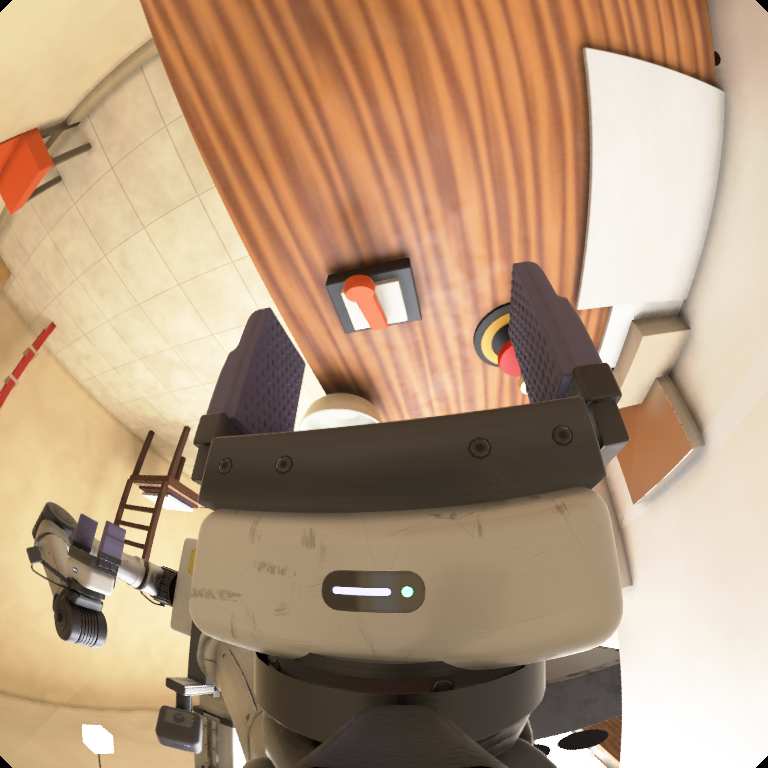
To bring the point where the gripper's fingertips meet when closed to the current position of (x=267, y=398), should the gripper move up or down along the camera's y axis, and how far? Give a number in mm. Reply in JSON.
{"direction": "down", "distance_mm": 32}

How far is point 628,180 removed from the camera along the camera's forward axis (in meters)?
0.210

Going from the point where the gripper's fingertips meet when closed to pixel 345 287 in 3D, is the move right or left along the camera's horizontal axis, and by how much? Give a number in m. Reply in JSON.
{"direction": "left", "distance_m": 0.036}

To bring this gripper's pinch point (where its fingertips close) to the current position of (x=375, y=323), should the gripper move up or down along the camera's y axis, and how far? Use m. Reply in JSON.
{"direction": "up", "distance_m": 0.035}

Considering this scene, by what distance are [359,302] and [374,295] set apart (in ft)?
0.055

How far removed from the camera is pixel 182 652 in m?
2.005

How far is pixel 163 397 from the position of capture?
76.80 inches

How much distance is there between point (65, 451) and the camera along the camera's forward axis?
1.592 metres

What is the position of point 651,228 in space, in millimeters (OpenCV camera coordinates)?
(301, -175, 243)

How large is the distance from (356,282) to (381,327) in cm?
8.8

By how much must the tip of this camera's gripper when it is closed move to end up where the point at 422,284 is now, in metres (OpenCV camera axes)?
(0.038, -0.082, 0.212)

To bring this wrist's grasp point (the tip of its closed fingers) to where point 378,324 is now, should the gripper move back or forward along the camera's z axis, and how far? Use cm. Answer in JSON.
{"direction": "forward", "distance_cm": 19.8}

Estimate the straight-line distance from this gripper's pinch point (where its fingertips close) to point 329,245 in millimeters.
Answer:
218

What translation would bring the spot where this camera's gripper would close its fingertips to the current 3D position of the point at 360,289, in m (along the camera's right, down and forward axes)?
(-0.024, -0.050, 0.126)

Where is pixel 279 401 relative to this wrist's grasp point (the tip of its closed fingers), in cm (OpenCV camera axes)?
(-4.5, 3.4, -0.7)

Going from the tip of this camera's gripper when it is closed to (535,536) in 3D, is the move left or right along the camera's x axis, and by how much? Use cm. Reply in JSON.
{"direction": "right", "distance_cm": 2.2}

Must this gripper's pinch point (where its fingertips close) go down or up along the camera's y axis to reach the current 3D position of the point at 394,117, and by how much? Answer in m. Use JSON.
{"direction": "up", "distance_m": 0.198}

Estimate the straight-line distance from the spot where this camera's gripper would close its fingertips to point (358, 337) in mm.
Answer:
275

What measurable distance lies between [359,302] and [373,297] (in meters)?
0.015

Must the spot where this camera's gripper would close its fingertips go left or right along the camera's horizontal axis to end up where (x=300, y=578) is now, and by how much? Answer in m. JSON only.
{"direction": "left", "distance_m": 0.021}
